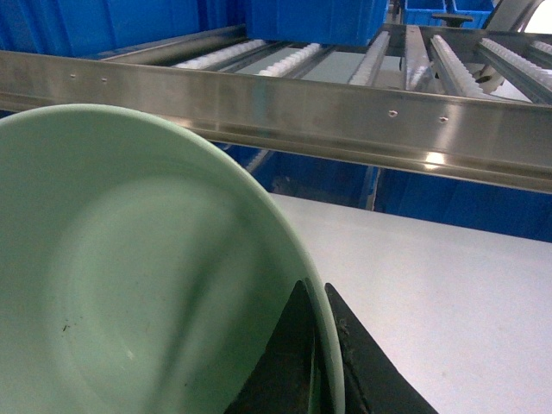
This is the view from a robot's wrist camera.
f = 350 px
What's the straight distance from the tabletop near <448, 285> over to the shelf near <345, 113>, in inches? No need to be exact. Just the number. 10
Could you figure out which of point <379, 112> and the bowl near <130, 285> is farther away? point <379, 112>
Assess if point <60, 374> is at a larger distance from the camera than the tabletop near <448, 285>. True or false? False.
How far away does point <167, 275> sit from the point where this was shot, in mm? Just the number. 120
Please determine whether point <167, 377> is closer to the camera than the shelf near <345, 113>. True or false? True.
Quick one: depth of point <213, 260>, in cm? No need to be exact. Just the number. 11
